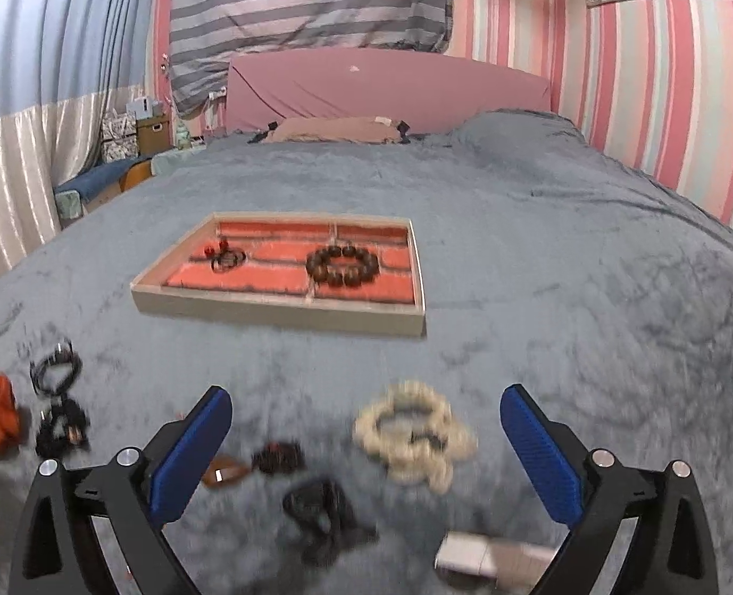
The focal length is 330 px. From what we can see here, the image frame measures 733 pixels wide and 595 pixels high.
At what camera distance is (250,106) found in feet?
5.418

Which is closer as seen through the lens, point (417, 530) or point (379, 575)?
point (379, 575)

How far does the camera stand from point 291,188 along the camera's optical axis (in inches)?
29.22

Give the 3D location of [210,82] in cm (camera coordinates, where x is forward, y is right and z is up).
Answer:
(158.4, -98.6, 136.8)

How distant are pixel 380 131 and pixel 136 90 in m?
1.851

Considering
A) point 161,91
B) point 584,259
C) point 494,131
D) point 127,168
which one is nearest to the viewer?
point 584,259

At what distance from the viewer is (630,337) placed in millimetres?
299

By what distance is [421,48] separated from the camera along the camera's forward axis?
59.74 inches

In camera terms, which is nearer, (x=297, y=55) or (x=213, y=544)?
(x=213, y=544)

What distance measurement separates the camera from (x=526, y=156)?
0.888 metres

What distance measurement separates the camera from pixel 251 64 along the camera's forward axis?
1.532 metres

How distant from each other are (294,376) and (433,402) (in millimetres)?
117

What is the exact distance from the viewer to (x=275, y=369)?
0.271m

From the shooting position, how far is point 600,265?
41.9 centimetres

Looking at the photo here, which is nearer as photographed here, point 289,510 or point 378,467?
point 289,510

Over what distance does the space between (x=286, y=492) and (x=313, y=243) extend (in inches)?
14.63

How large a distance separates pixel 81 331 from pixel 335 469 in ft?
1.120

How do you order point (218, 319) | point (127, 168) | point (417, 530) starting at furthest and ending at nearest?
point (127, 168) → point (218, 319) → point (417, 530)

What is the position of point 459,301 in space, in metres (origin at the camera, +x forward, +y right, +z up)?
(0.379, 0.110, -0.005)

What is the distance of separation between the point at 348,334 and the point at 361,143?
1304 mm

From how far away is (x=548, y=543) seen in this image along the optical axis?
0.483 feet

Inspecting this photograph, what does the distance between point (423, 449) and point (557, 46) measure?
91.89 inches

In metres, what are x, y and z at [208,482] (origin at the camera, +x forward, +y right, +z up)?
(0.174, -0.104, -0.123)
